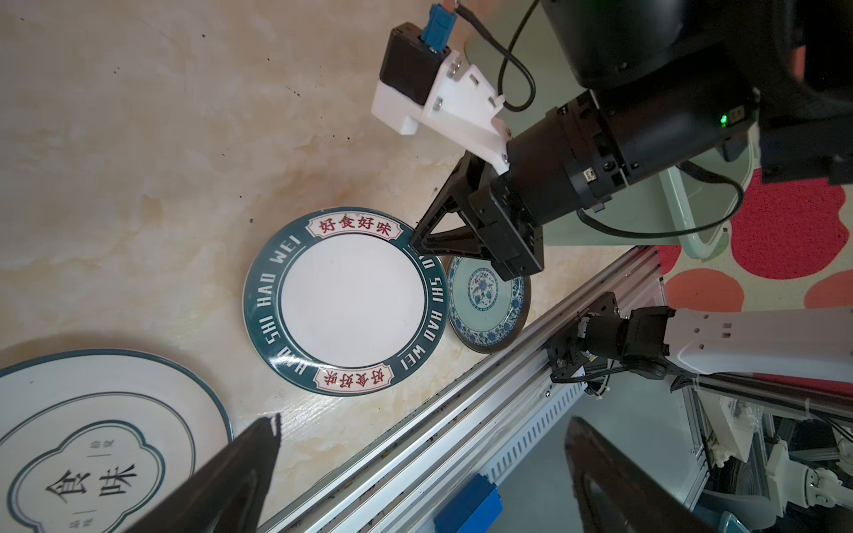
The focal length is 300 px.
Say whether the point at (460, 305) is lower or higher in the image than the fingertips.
In the image, the point at (460, 305) appears higher than the fingertips.

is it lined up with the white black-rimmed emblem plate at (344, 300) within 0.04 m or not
No

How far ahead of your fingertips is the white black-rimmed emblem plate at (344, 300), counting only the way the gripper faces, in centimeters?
Estimated 18.0 cm.

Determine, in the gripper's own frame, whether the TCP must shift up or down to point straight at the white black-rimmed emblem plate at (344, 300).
Move down.

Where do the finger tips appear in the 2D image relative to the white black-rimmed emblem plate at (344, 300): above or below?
In the 2D image, the finger tips are below the white black-rimmed emblem plate at (344, 300).

